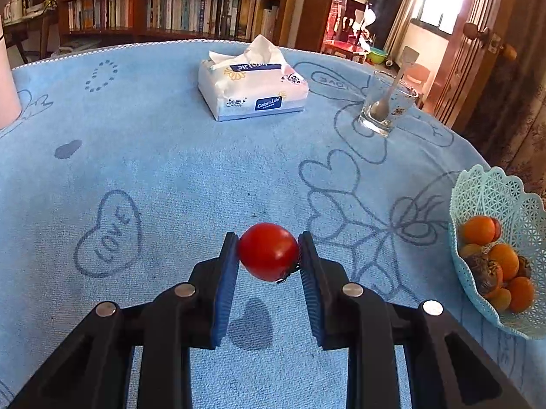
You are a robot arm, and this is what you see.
Q1. Grasp planning: width of the small red tomato at (269,252)? No need to be exact.
A1. Approximately 3 cm.

Q2. Find the depth of the small red tomato at (269,252). No need to be exact.
A2. 11 cm.

Q3. Looking at this photo, what's the depth of the tissue pack? No need to be exact.
A3. It's roughly 29 cm from the lens.

